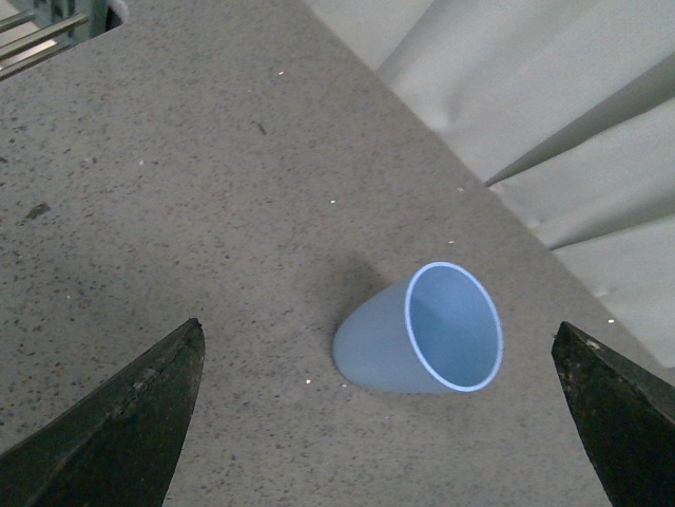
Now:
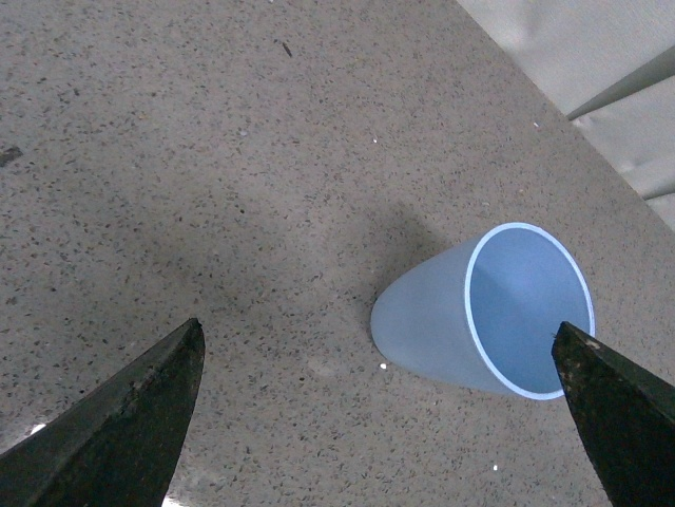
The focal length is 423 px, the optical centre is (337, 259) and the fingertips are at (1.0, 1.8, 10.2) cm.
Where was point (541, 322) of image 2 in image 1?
[466, 342]
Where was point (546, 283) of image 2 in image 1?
[469, 312]
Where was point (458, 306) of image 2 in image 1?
[400, 326]
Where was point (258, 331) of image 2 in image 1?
[241, 355]
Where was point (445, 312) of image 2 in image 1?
[392, 333]
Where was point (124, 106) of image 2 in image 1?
[133, 171]
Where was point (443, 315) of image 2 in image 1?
[391, 336]
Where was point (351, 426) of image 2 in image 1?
[319, 436]
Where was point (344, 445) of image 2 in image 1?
[313, 453]
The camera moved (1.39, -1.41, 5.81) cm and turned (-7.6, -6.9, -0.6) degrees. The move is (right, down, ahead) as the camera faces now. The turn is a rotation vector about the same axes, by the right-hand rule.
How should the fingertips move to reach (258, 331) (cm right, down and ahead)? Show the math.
Match in image 1: (241, 355)
Lens distortion: small
With the camera's turn undone = (241, 355) rotated by (7.6, 6.9, 0.6) degrees = (294, 295)
Parallax in x = 294 - 258 = 36 px
Pixels from centre = 294 - 337 = -43 px
Depth = (focal length · move right - pixels from centre · move ahead) / parallax = (423 · 1.39 - (-43) · 5.81) / 36 = (587.97 - (-249.83)) / 36 = 837.8 / 36 = 23.3 cm
Right of the camera = (x - centre x) · depth / focal length = (258 - 337) · 23.3 / 423 = -4.4 cm
Down from the camera = (y - centre y) · depth / focal length = (331 - 259) · 23.3 / 423 = 4.0 cm
Offset = (right, down, depth) - fingertips = (-4.4, 4.0, 23.3) - (1.0, 1.8, 10.2) = (-5.4, 2.2, 13.1) cm
Between the fingers? no
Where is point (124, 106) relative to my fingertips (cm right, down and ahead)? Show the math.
Match in image 1: (133, 171)
Lens distortion: small
With the camera's turn undone = (133, 171) rotated by (7.6, 6.9, 0.6) degrees = (188, 114)
Parallax in x = 188 - 124 = 64 px
Pixels from centre = 188 - 337 = -149 px
Depth = (focal length · move right - pixels from centre · move ahead) / parallax = (423 · 1.39 - (-149) · 5.81) / 64 = (587.97 - (-865.69)) / 64 = 1453.66 / 64 = 22.7 cm
Right of the camera = (x - centre x) · depth / focal length = (124 - 337) · 22.7 / 423 = -11.4 cm
Down from the camera = (y - centre y) · depth / focal length = (106 - 259) · 22.7 / 423 = -8.2 cm
Offset = (right, down, depth) - fingertips = (-11.4, -8.2, 22.7) - (1.0, 1.8, 10.2) = (-12.4, -10.0, 12.5) cm
Between the fingers? no
